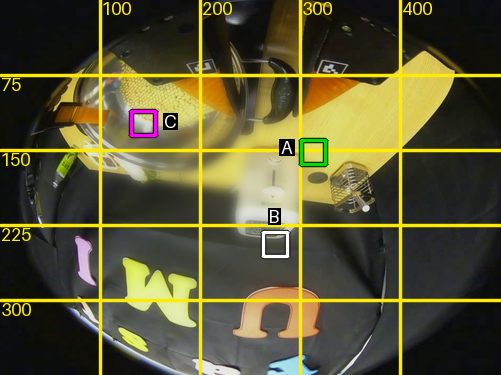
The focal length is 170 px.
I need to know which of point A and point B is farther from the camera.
Point B.

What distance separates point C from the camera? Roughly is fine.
22 cm.

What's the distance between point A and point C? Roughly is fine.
33 cm.

